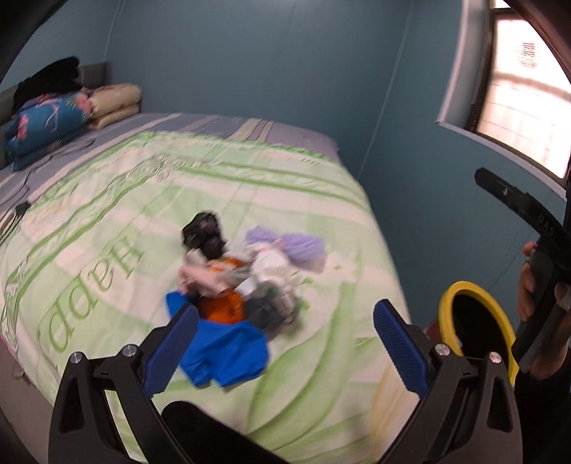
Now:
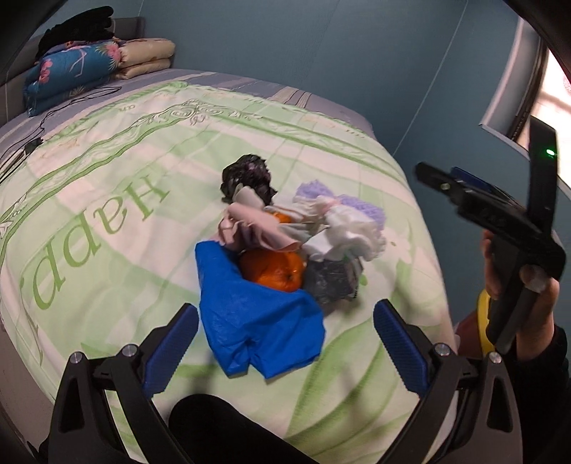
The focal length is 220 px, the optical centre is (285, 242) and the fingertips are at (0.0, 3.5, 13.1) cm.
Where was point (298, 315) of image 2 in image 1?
[241, 340]
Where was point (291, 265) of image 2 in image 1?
[233, 303]
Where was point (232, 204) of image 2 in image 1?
[181, 266]
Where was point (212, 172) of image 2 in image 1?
[177, 229]
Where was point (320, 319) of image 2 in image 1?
[263, 342]
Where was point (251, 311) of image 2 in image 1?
[204, 340]
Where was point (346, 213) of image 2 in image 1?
[264, 261]
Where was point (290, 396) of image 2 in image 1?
[244, 401]
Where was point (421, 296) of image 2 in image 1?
[365, 311]
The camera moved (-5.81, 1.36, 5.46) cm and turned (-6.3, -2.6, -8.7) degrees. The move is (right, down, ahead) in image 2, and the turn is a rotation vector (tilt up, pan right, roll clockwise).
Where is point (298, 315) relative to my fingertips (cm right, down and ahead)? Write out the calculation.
Same point in image 1: (241, 340)
Lens distortion: too large to triangulate
Depth by eye ≈ 16.0 cm
Right of the camera ≈ 1.0 cm
Down from the camera ≈ 5.5 cm
Offset = (right, down, depth) − fingertips = (1.0, 5.5, 16.0) − (0.0, 3.5, 13.1) = (1.0, 2.0, 2.9) cm
Between the fingers? no
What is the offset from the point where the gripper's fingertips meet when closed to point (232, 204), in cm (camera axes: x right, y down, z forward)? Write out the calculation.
Same point in image 1: (181, 266)
Lens distortion: too large to triangulate
Depth by eye ≈ 16.1 cm
Right of the camera ≈ -4.0 cm
Down from the camera ≈ -2.9 cm
Offset = (right, down, depth) − fingertips = (-4.0, -2.9, 16.1) − (0.0, 3.5, 13.1) = (-4.0, -6.4, 3.0) cm
Between the fingers? no
